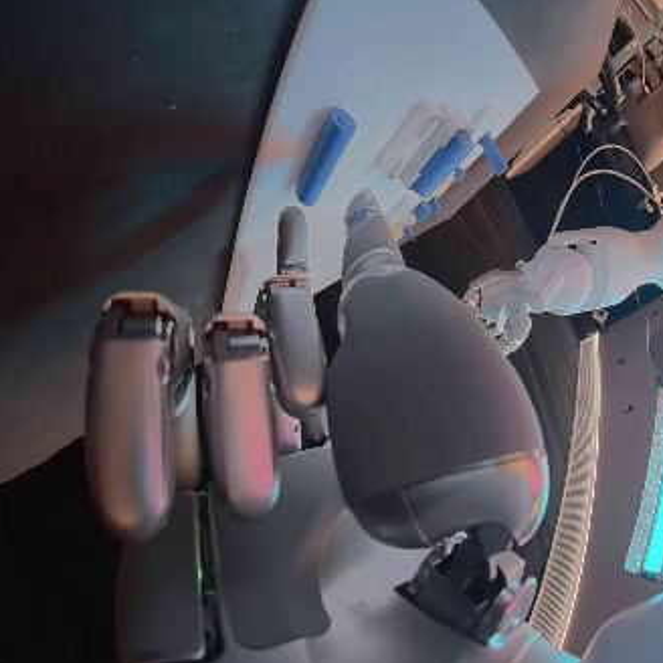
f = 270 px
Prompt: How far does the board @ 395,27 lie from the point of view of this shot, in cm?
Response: 8 cm.

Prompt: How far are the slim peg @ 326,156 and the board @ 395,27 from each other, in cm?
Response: 6 cm.

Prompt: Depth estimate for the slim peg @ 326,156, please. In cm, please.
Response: 12 cm.

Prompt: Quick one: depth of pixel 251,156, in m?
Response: 0.12 m.

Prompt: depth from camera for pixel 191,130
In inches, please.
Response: 3 in.

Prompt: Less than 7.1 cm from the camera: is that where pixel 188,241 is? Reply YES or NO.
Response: NO.

